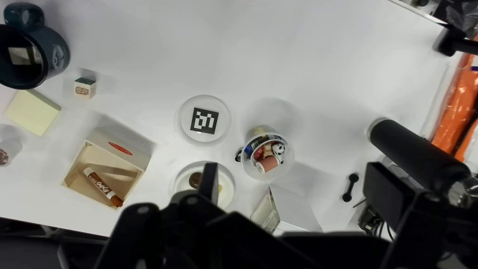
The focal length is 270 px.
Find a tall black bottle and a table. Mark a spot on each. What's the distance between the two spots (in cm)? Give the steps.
Tall black bottle: at (414, 157), depth ≈ 51.0 cm
Table: at (231, 49), depth ≈ 55.5 cm
Difference in the image plane ≈ 40.4 cm
Depth difference = 55.5 − 51.0 = 4.5 cm
Distance = √(difference in the image plane² + depth difference²) = √(40.4² + 4.5²) = 40.6 cm
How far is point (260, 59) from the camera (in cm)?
56.9
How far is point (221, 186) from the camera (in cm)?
69.1
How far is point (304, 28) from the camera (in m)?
0.551
